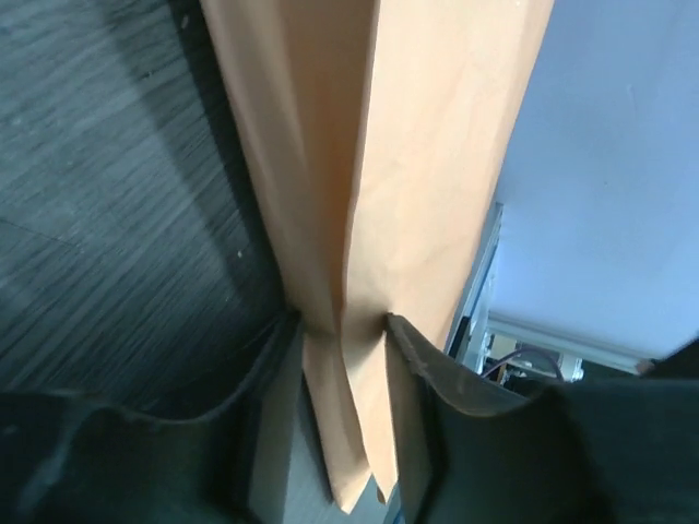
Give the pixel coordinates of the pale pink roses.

No pale pink roses in view, so I can't say.

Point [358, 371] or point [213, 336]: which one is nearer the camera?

Point [213, 336]

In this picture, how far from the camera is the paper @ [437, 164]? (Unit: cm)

Approximately 16.5 cm

